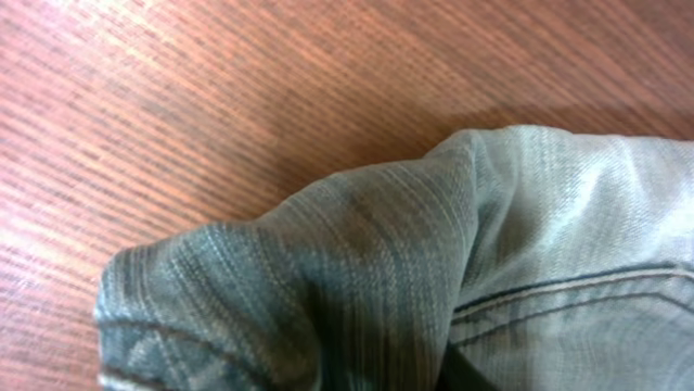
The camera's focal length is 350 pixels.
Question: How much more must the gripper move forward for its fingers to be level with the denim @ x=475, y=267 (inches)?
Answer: Looks like 0.6 inches.

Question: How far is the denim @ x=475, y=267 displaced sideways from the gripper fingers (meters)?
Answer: 0.040 meters to the right.

